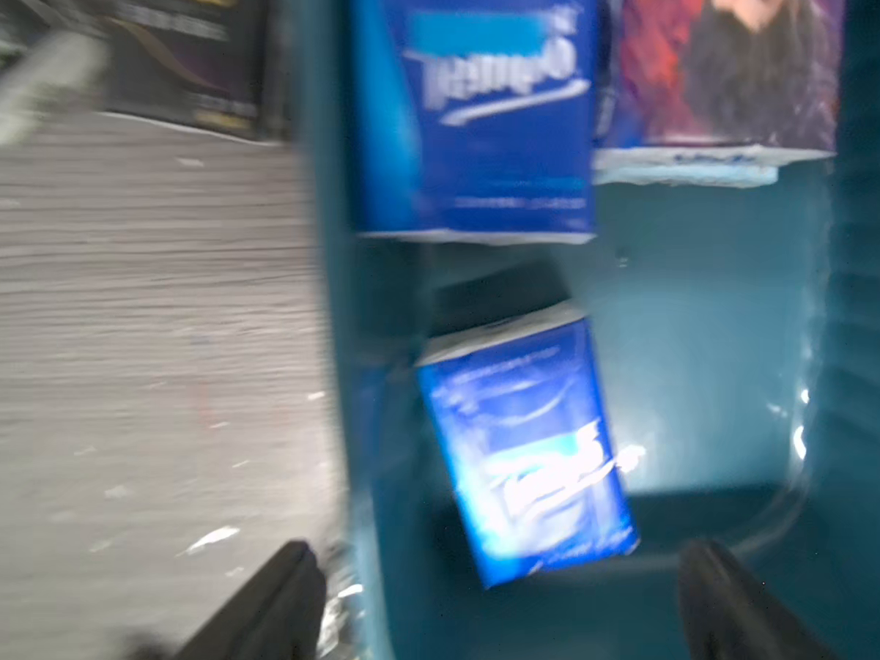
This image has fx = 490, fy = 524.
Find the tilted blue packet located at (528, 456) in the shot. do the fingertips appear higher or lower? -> In the shot, the fingertips appear lower than the tilted blue packet located at (528, 456).
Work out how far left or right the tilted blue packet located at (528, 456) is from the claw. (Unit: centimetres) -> Estimate: 1.1 centimetres right.
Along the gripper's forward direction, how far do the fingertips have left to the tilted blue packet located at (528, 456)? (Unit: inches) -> About 1.7 inches.
